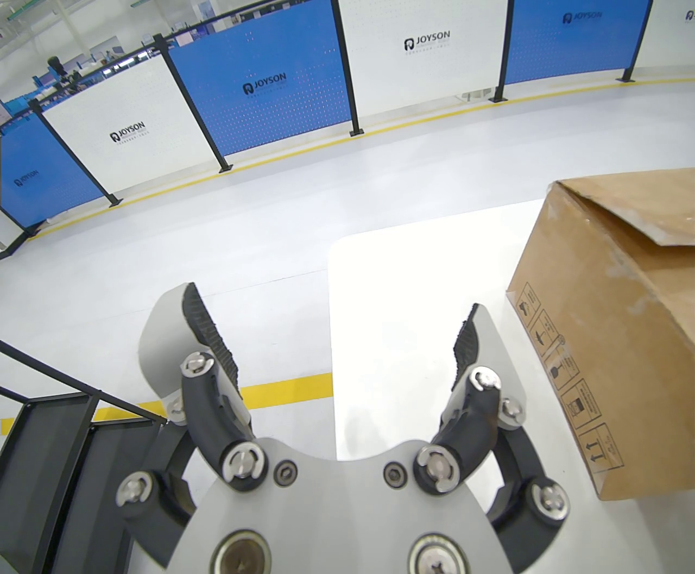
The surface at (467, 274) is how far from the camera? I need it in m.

About 0.38 m.

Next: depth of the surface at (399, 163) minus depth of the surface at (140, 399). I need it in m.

About 0.87 m.

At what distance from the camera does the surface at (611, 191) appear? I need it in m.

About 0.20 m.

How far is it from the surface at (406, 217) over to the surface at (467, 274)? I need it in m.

About 1.29 m.

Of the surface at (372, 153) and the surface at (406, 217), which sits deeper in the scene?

The surface at (372, 153).

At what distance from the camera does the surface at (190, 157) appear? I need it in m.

About 2.64 m.

